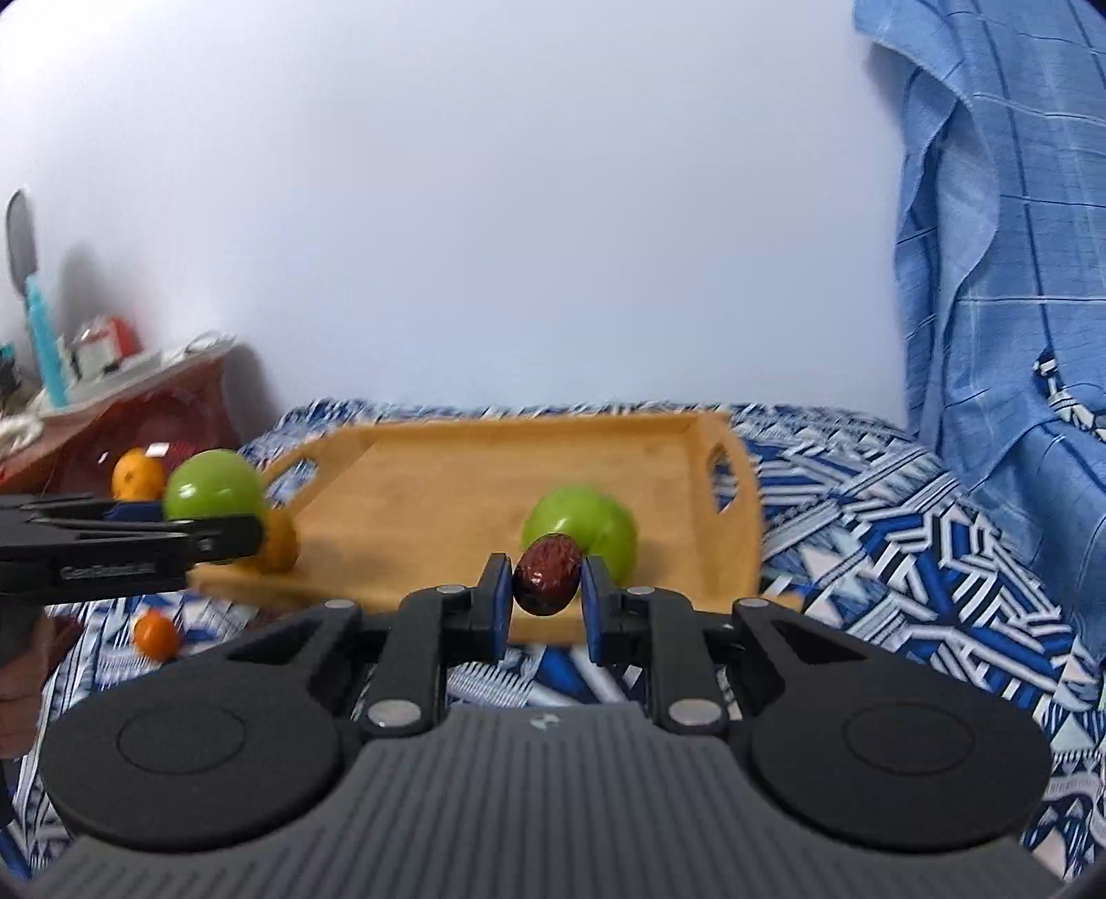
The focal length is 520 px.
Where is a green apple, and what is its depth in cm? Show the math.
Pixel: (601, 525)
Edges: (531, 510), (637, 547)
Size in pixels = sqrt((637 - 531)^2 + (547 - 510)^2) = 112 px
Physical size ≈ 5.2 cm
Distance from the camera = focal length * physical size / size in pixels = 520 * 5.2 / 112 = 24.1 cm
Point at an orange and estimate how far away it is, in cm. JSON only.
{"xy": [139, 476], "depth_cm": 39.8}
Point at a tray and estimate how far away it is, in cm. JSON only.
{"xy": [405, 507], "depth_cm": 36.4}
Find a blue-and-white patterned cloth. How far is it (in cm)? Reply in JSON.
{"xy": [881, 544], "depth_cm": 27.6}
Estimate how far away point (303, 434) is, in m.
0.620
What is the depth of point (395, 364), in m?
0.674
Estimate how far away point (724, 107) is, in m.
0.460
